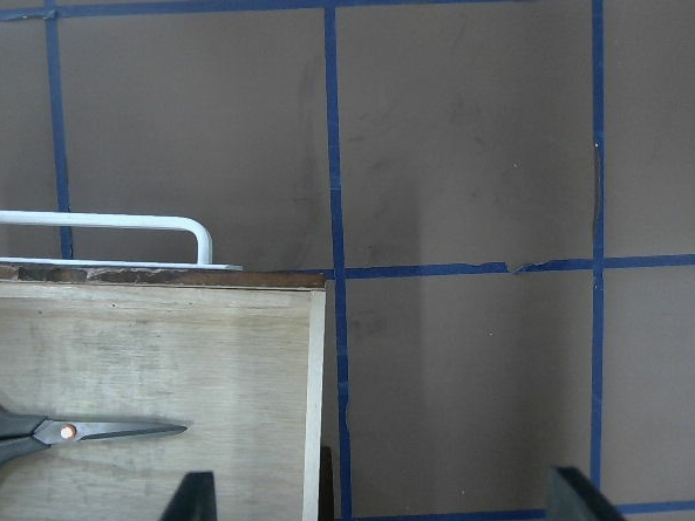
Query: how do i move the hand so it points straight at the white handle at <89, 219>, left/right and up/down
In inches, please. Roughly is fine. Return JSON. Count right and up as positive.
Result: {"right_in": -7, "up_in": 3}
Query: How far ahead of your fingertips is the scissors at <54, 432>, counting only the way the gripper faces, in inches? Roughly is fine. Return JSON.
Result: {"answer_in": 8}
Query: Would a 20 inches advance of the TCP along its approach vector fall short of the white handle at <89, 219>? Return JSON.
Result: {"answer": false}
Query: left or right of the gripper, the scissors at <54, 432>? Return JSON.
Result: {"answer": "left"}
